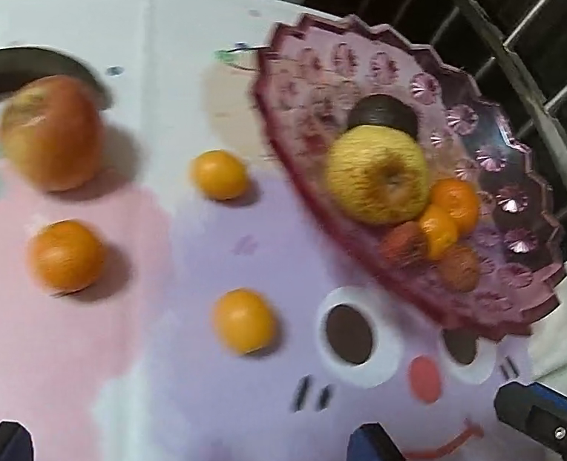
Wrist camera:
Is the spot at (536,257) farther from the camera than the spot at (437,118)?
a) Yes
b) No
b)
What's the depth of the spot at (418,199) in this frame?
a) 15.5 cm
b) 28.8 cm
b)
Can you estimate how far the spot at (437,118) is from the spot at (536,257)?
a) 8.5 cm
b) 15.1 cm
b)
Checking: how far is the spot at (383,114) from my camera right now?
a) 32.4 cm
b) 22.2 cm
a)
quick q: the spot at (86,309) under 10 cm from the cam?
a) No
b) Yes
a)
